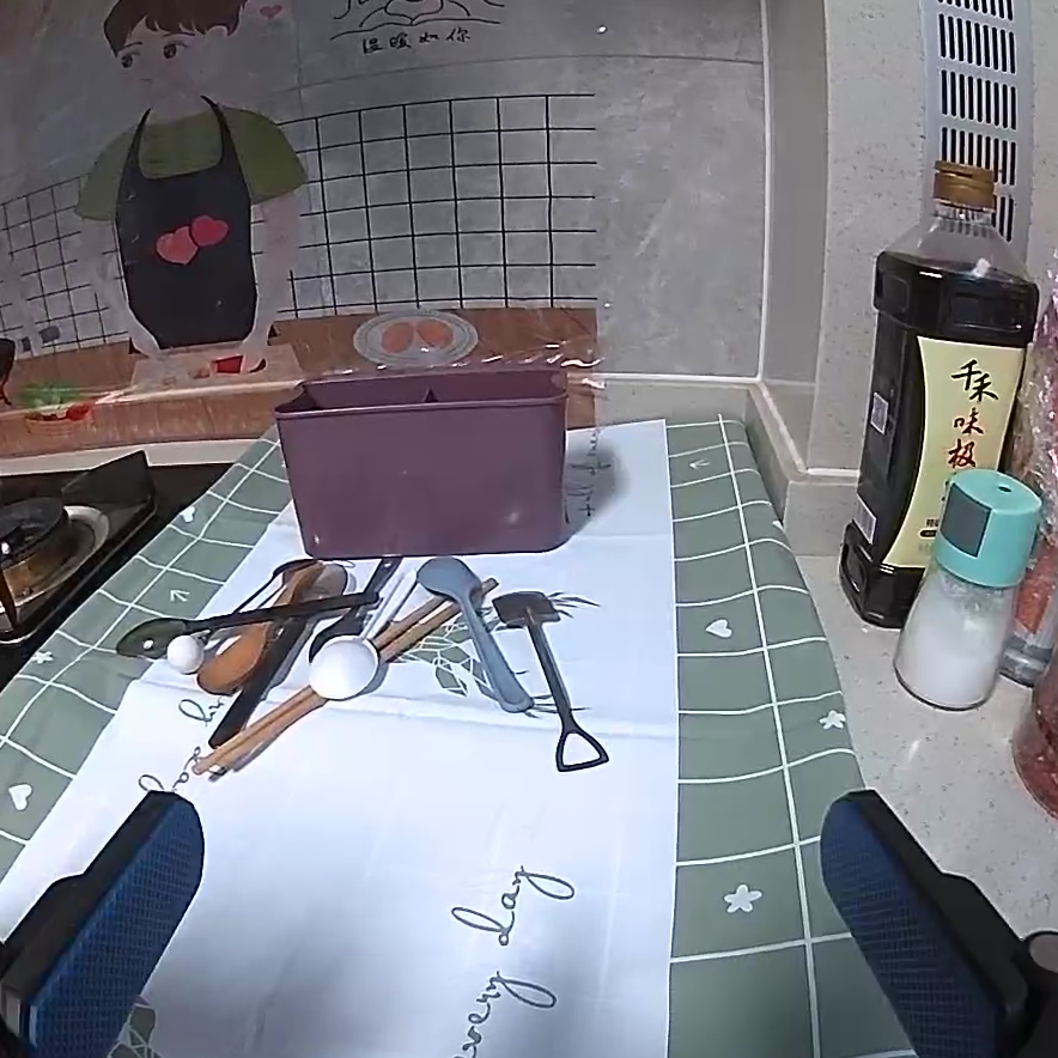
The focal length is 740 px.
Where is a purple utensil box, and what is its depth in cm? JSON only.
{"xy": [439, 476], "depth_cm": 46.3}
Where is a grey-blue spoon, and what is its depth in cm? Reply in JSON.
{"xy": [475, 626], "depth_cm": 41.7}
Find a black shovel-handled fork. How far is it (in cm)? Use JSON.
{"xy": [553, 680], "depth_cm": 37.8}
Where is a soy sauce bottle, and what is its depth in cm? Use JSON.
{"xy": [936, 417], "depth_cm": 32.8}
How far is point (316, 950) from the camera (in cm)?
24.8
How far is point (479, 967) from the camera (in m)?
0.241
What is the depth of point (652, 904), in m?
0.256
